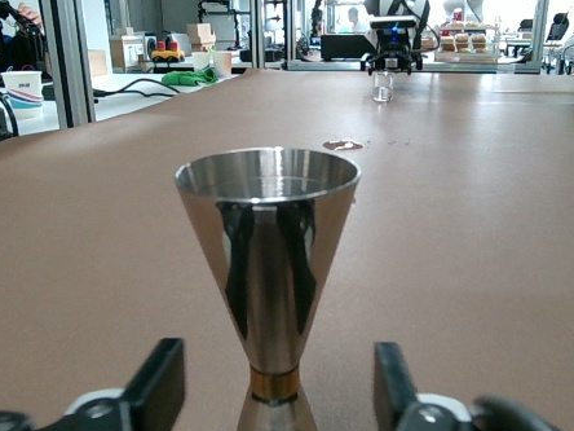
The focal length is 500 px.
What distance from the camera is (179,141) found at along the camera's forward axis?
707 millimetres

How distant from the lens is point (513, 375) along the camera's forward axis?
0.23 meters

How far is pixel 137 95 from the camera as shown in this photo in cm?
126.1

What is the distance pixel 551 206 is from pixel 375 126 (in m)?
0.40

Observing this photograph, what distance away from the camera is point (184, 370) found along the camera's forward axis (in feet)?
0.55

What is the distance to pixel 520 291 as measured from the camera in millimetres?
298

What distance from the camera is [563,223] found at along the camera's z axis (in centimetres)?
40.0

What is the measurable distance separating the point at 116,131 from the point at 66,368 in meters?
0.59

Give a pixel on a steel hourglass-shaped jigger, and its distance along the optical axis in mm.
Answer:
(268, 238), 107 mm

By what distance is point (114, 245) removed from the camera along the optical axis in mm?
374

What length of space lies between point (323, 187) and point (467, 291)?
0.20 metres

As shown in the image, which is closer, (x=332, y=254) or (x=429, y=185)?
(x=332, y=254)

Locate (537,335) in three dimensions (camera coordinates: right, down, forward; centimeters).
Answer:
(12.9, 6.2, 25.5)

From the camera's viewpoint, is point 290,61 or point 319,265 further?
point 290,61

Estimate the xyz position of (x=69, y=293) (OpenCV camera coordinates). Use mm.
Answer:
(-130, 46, 308)

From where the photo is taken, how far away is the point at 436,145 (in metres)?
0.68

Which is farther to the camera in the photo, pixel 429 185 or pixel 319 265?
pixel 429 185

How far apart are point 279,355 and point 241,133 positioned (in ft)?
2.13
